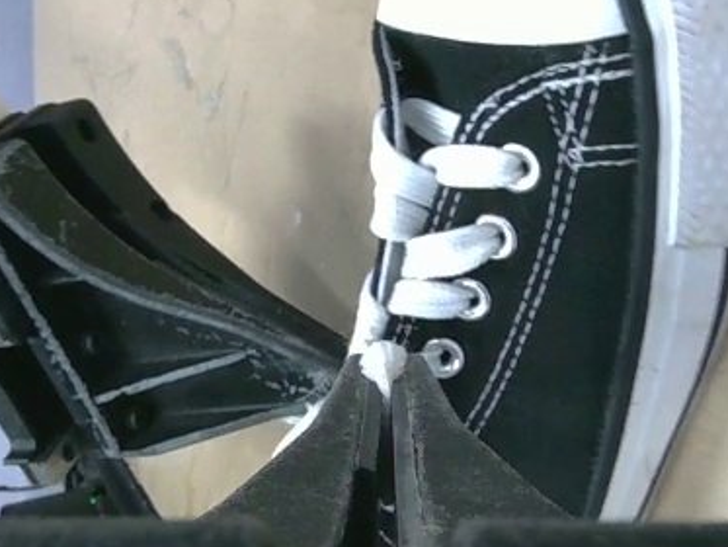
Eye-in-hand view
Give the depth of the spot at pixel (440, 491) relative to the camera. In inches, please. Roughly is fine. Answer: 3
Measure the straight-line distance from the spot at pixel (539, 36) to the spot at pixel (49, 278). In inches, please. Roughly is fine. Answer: 6
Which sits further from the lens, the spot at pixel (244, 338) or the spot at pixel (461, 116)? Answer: spot at pixel (244, 338)
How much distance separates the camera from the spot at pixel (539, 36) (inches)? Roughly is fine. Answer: 6
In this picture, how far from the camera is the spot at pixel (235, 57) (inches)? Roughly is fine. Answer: 13
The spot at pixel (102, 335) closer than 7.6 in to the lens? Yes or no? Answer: no
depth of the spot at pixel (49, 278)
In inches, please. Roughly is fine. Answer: 9
